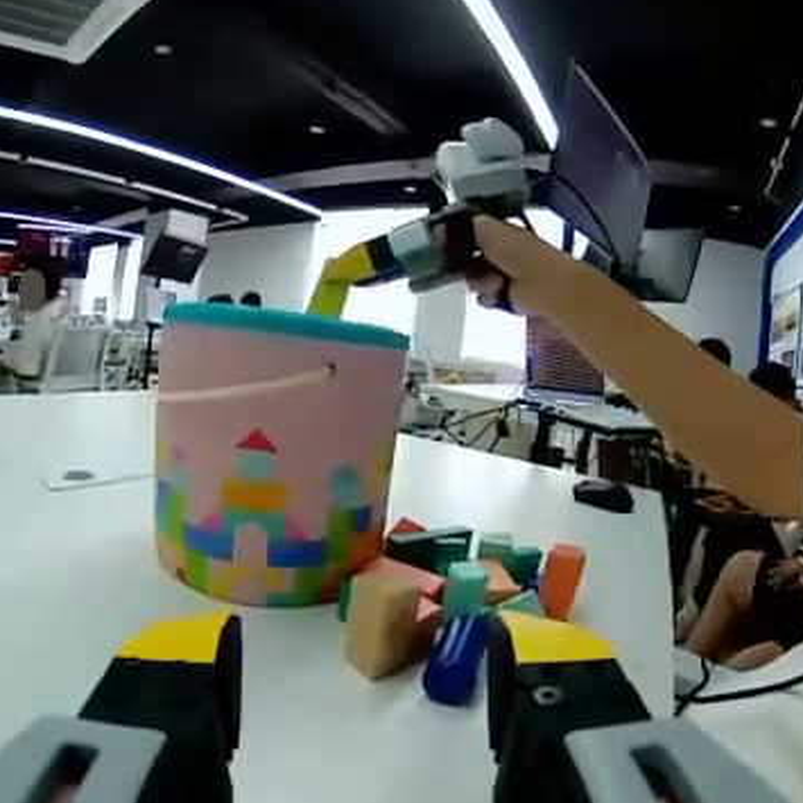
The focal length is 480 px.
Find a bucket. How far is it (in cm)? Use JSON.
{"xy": [279, 403], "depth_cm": 29.2}
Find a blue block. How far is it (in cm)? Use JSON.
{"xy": [449, 677], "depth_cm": 22.6}
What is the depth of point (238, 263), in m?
6.27
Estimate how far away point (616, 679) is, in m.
0.07
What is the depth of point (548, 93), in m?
2.38
